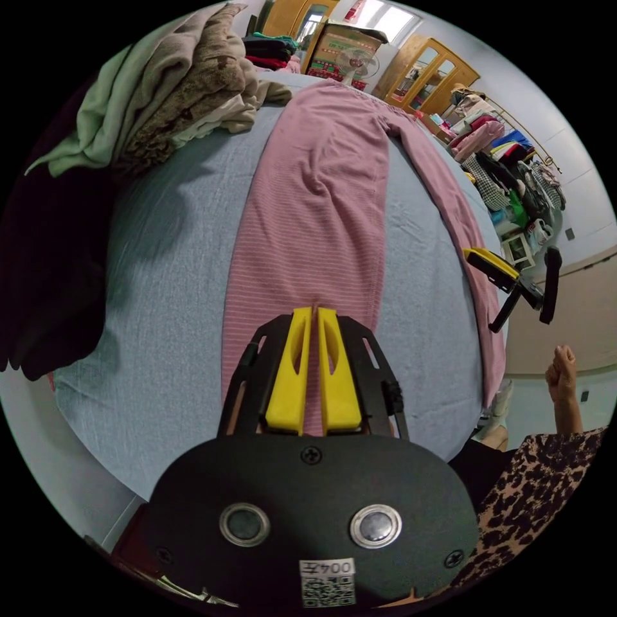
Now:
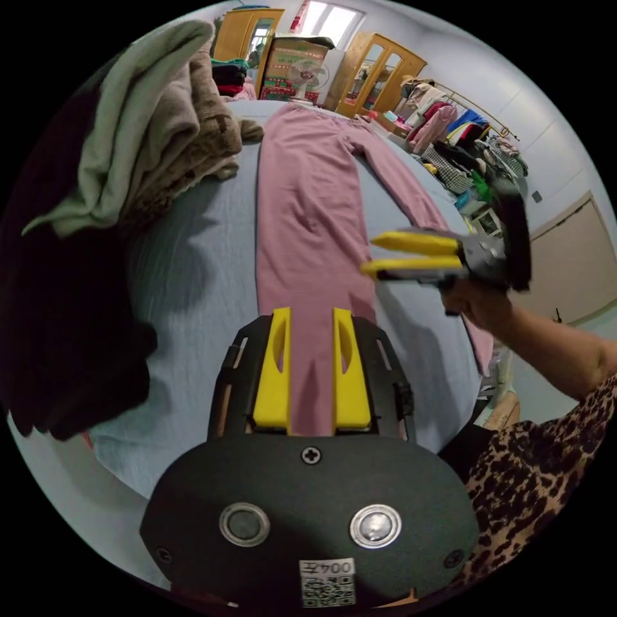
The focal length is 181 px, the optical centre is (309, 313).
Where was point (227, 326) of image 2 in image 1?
[189, 285]
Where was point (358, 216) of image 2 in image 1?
[378, 189]
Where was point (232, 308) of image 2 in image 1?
[201, 264]
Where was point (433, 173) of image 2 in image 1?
[471, 181]
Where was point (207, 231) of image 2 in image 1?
[200, 179]
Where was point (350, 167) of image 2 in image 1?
[381, 142]
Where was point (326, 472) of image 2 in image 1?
on the gripper
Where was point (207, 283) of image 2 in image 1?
[182, 233]
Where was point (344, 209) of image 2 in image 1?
[363, 179]
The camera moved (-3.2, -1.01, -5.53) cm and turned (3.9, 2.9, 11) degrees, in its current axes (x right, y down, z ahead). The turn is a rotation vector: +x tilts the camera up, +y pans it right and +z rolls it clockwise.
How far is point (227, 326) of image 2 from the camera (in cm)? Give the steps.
Same point in image 1: (189, 285)
Lens distortion: too large to triangulate
Depth by eye ≈ 21.1 cm
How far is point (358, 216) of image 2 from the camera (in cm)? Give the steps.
Same point in image 1: (378, 189)
Lens distortion: too large to triangulate
Depth by eye ≈ 31.7 cm
